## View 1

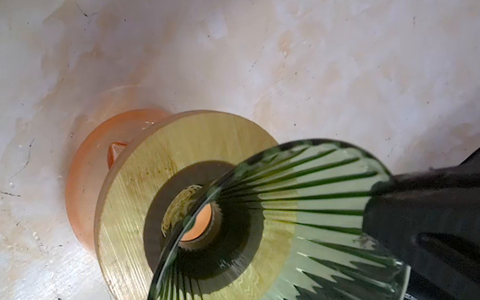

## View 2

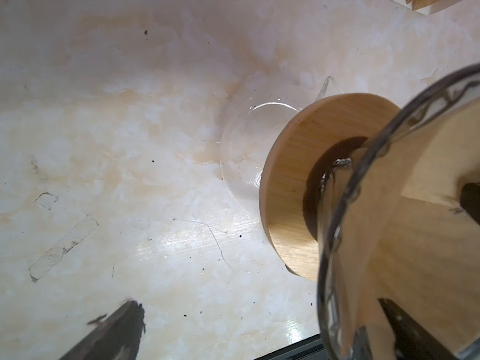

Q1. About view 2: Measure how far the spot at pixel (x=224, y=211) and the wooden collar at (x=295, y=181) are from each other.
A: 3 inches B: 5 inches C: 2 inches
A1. B

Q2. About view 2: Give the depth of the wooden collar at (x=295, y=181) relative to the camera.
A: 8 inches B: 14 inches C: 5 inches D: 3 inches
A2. C

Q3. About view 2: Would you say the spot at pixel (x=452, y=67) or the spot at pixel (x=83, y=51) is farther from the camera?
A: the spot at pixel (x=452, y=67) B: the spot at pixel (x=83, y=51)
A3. A

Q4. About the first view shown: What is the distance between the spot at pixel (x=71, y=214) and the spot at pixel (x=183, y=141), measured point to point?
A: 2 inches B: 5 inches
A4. B

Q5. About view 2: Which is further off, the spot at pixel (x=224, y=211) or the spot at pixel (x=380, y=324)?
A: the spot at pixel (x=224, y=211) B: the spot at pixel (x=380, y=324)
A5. A

